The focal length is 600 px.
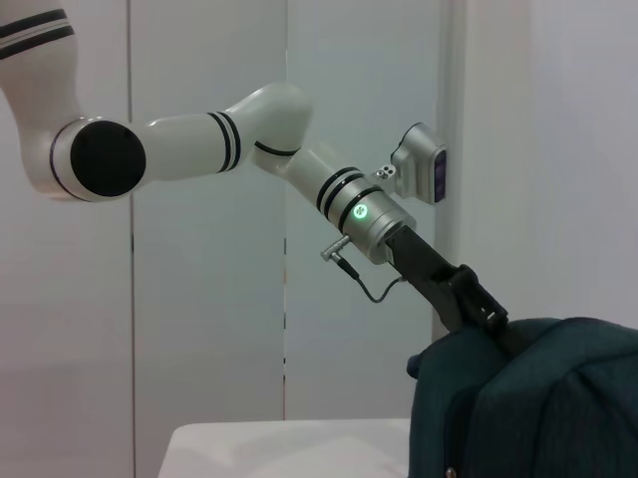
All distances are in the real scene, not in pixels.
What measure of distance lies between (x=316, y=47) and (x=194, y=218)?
47.2 centimetres

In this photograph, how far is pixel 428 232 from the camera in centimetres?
135.9

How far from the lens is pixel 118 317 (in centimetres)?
138.0

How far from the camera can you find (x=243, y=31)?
134.6 centimetres

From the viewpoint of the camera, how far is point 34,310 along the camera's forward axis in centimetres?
135.9

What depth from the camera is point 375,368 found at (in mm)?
1438

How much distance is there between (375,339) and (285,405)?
27.1 centimetres

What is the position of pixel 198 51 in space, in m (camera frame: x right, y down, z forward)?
(-0.282, -0.423, 1.349)

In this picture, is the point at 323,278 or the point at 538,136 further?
the point at 323,278

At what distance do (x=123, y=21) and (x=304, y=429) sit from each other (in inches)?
40.00

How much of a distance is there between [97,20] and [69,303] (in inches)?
24.67

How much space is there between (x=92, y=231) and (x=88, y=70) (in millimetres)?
354

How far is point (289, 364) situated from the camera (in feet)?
4.751

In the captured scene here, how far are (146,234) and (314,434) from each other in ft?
2.610

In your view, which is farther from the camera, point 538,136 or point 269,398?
point 269,398

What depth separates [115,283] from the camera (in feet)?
4.496

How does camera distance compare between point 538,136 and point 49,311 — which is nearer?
point 538,136

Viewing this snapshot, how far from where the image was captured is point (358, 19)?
132.1cm

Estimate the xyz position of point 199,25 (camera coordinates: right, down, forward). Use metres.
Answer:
(-0.278, -0.478, 1.343)

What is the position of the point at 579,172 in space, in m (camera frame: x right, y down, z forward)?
(0.348, -0.094, 0.834)

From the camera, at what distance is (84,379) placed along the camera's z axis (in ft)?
4.555
